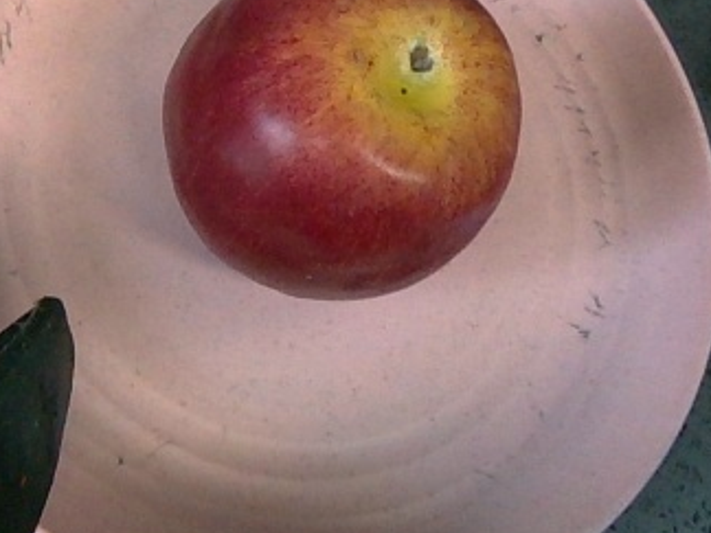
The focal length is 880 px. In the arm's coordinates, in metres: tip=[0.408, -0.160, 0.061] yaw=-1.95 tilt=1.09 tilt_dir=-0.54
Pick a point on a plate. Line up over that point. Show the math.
Plate: pixel (286, 468)
Spot straight below the gripper: (210, 496)
Error right in the picture ≈ 0.018 m
Error up in the picture ≈ 0.008 m
Picture right, in the arm's axes = (cos(yaw), sin(yaw)) = (cos(-1.95), sin(-1.95)) = (-0.370, -0.929)
Picture up, in the arm's axes = (-sin(yaw), cos(yaw)) = (0.929, -0.370)
Move = error right * picture right + error up * picture up = 0.018 * (-0.370, -0.929) + 0.008 * (0.929, -0.370) = (0.001, -0.020) m
New position = tip + move = (0.408, -0.160) + (0.001, -0.020) = (0.409, -0.180) m
Distance to move = sqrt(0.001^2 + (-0.020)^2) = 0.02002 m
Lined up already (within 0.02 m)? 0.02002 >= 0.02, so no
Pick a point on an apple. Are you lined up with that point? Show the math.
Apple: pixel (345, 108)
Spot straight below the gripper: (210, 496)
Error right in the picture ≈ 0.006 m
Error up in the picture ≈ 0.060 m
Picture right, in the arm's axes = (cos(yaw), sin(yaw)) = (cos(-1.95), sin(-1.95)) = (-0.370, -0.929)
Picture up, in the arm's axes = (-sin(yaw), cos(yaw)) = (0.929, -0.370)
Move = error right * picture right + error up * picture up = 0.006 * (-0.370, -0.929) + 0.060 * (0.929, -0.370) = (0.054, -0.028) m
New position = tip + move = (0.408, -0.160) + (0.054, -0.028) = (0.462, -0.188) m
Distance to move = sqrt(0.054^2 + (-0.028)^2) = 0.061 m
Lined up (within 0.02 m)? 0.061 >= 0.02, so no
